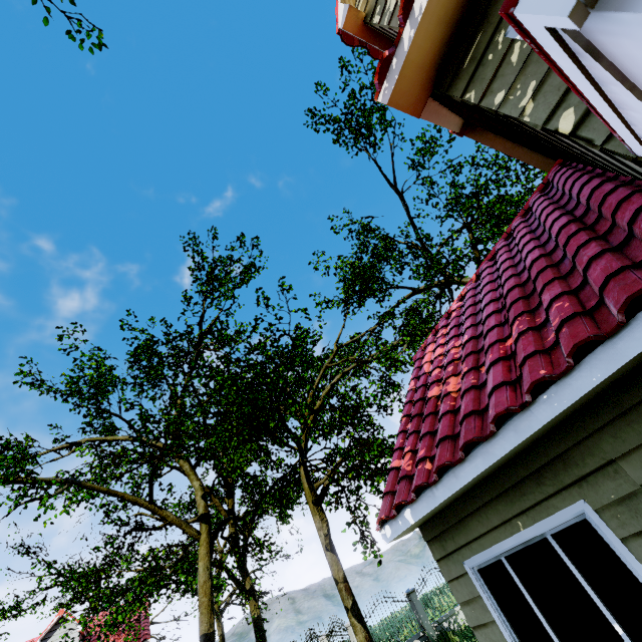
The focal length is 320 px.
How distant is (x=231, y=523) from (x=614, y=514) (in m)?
20.5

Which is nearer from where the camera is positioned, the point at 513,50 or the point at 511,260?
the point at 513,50

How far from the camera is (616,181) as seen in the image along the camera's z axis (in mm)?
3598

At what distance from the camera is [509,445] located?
325 centimetres

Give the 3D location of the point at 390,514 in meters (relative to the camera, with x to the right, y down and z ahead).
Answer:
(1.03, 2.86, 4.76)

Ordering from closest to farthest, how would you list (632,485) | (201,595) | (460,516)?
(632,485)
(460,516)
(201,595)

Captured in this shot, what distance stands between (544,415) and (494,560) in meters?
2.26

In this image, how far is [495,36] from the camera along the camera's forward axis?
2.91 meters

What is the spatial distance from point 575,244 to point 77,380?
17.5m

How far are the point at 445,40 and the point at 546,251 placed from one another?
2.85 metres

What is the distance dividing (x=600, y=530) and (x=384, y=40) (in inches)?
261

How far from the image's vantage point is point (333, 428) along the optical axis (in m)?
19.7

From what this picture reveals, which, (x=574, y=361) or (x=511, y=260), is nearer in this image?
(x=574, y=361)

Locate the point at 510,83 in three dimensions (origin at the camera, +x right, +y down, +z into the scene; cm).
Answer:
(164, -206, 279)

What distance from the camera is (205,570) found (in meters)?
11.9

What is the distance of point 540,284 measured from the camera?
386 centimetres

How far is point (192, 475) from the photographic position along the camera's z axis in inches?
569

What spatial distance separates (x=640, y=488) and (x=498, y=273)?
154 inches

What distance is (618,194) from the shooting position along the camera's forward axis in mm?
3279

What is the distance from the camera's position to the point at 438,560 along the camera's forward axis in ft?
15.2

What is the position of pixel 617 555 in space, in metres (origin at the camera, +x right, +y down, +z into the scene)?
(2.71, 2.14, 2.94)

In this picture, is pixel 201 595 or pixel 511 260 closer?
pixel 511 260

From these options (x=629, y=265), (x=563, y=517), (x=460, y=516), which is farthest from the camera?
(x=460, y=516)
